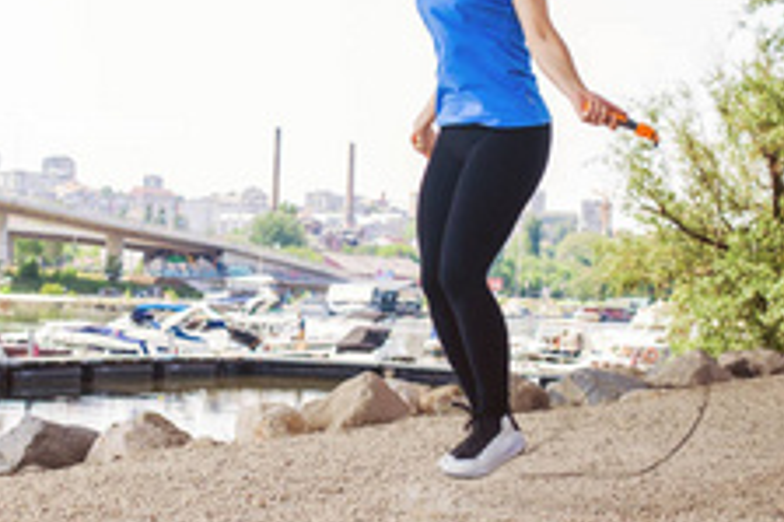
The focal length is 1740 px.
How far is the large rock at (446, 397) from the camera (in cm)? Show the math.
Edge pixels: (418, 402), (469, 403)
Physical size ≈ 27.7 cm
Apparent size = √((469 − 418)² + (403 − 402)²) = 51 px
Depth = focal length × physical size ÷ apparent size = 1740 × 27.7 ÷ 51 = 945.1 cm
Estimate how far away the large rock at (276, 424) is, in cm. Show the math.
Edge pixels: (234, 431), (308, 422)
Physical size ≈ 36.0 cm
Apparent size = √((308 − 234)² + (431 − 422)²) = 75 px
Depth = focal length × physical size ÷ apparent size = 1740 × 36.0 ÷ 75 = 835.2 cm
